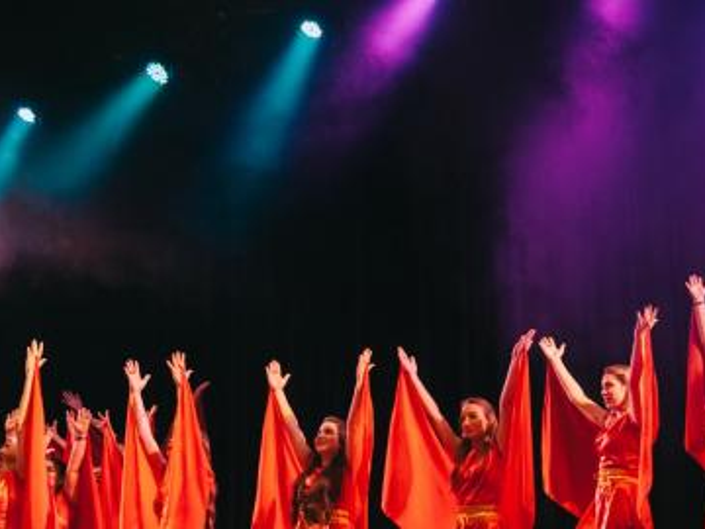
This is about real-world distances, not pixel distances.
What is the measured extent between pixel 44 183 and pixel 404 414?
4292 mm

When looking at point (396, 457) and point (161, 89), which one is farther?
point (161, 89)

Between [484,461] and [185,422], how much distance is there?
6.15 ft

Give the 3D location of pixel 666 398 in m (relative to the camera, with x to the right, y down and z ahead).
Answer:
(1.58, 0.68, 7.13)

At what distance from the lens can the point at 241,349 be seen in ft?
30.0

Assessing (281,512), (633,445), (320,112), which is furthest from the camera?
(320,112)

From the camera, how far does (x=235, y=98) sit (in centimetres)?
950

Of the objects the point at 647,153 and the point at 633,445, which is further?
the point at 647,153

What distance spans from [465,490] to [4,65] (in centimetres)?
487

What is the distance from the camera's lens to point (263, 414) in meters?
8.97

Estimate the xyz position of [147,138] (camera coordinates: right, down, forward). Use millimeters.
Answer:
(-1444, -892, 9832)

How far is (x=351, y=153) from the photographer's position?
9046 mm

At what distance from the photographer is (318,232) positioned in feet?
29.8

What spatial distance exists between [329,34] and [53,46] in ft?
6.29

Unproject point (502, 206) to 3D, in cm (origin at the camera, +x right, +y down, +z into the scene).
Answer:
(88, -34, 829)

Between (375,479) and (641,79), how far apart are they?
9.26 ft

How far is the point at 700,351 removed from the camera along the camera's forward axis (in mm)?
6130

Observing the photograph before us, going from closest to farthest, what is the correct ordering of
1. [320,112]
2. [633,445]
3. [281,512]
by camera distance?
[633,445], [281,512], [320,112]

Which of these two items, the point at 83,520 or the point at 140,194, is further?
the point at 140,194

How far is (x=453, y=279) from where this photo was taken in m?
8.31

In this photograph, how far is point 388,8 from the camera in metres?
8.85

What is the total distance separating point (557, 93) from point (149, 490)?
129 inches

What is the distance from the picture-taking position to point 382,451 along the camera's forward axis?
9258 millimetres
